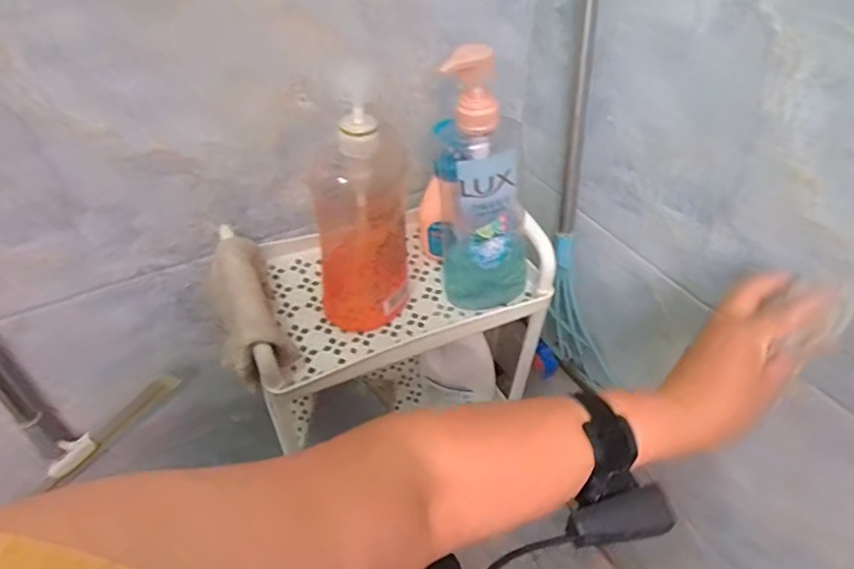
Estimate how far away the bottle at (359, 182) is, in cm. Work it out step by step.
Endpoints: (357, 65), (360, 333)
True size ≈ 26.1 cm
Size in pixels = √((360 - 357)² + (333 - 65)²) = 268 px
Focal length ≈ 570 px
Depth = focal length × true size / size in pixels = 570 × 26.1 / 268 = 55.5 cm
